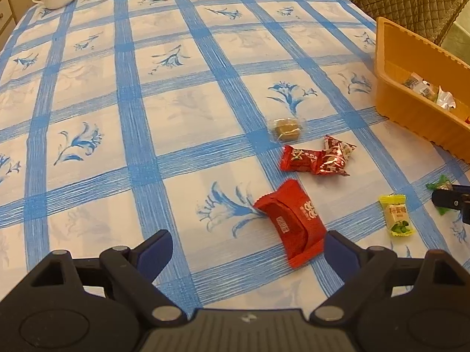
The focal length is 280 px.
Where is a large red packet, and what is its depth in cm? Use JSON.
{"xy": [293, 221], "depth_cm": 20.6}
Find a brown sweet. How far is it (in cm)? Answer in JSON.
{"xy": [285, 128], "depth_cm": 27.5}
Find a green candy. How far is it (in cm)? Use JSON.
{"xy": [441, 185], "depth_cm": 25.5}
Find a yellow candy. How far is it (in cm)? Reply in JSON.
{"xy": [397, 215], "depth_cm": 23.2}
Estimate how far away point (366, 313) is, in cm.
5.6
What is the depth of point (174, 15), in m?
0.413
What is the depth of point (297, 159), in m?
0.250
